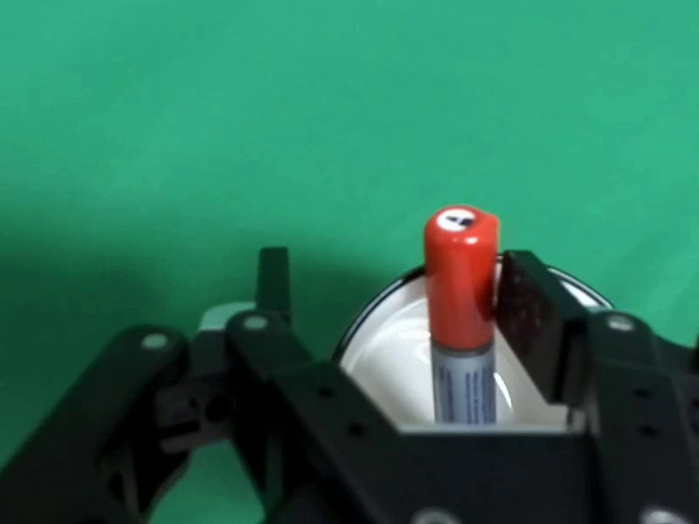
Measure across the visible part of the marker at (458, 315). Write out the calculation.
Actual size: about 1.6 cm
Endpoints: (428, 315), (492, 315)
Size in pixels = 492 - 428 = 64 px
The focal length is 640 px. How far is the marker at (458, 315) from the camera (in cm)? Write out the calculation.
Depth = focal length * actual size / size in pixels = 640 * 1.6 / 64 = 16.0 cm
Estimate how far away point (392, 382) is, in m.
0.192
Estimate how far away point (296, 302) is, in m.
0.257
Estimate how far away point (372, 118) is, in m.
0.281
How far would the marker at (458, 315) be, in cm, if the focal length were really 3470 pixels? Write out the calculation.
Depth = focal length * actual size / size in pixels = 3470 * 1.6 / 64 = 86.8 cm
